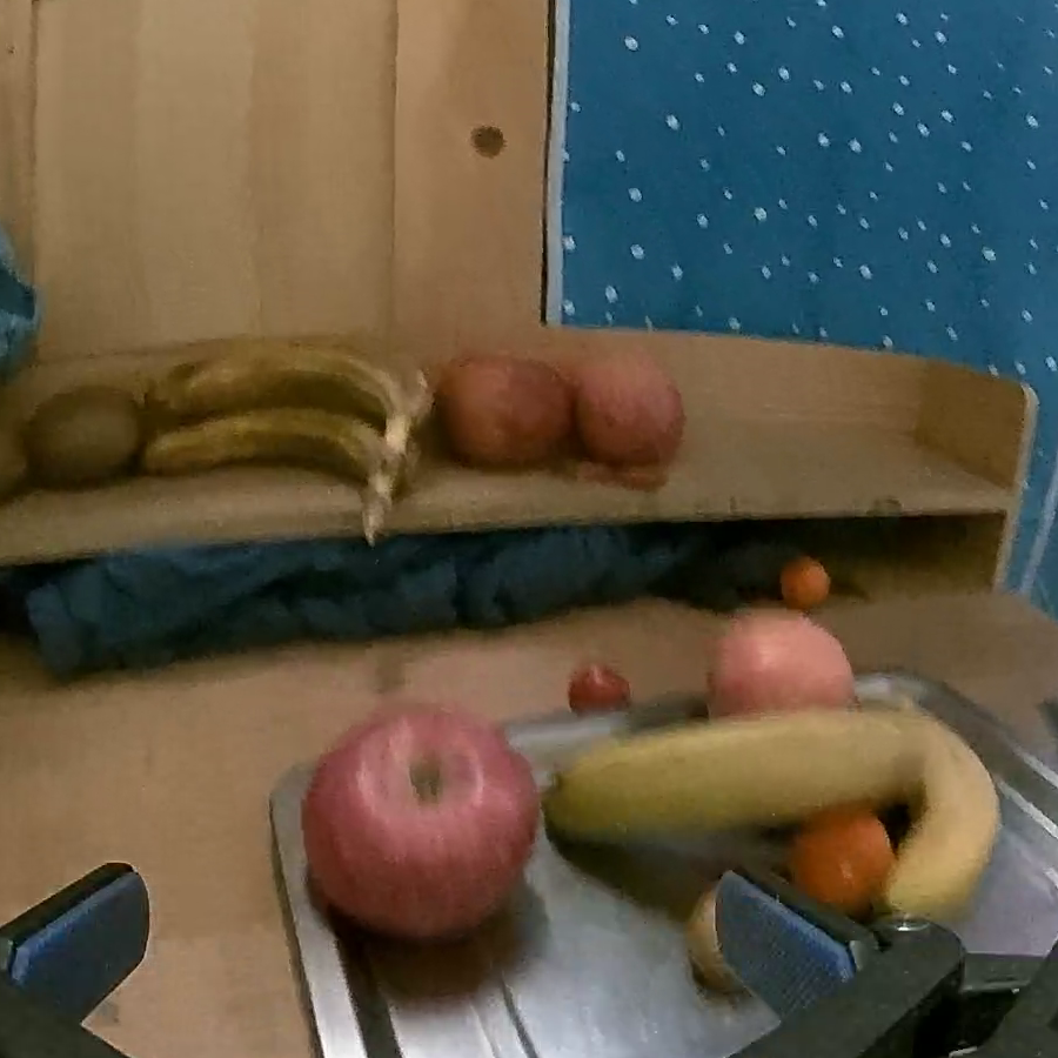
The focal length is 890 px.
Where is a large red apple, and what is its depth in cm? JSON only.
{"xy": [419, 807], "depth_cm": 22.8}
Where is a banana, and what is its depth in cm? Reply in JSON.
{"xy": [764, 770], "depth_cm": 24.2}
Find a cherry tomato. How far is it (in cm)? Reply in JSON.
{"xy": [843, 849], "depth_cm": 24.1}
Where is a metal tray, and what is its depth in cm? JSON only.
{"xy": [569, 1003], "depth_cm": 22.5}
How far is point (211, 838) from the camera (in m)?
0.284
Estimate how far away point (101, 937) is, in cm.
11.6
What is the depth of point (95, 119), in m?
0.391
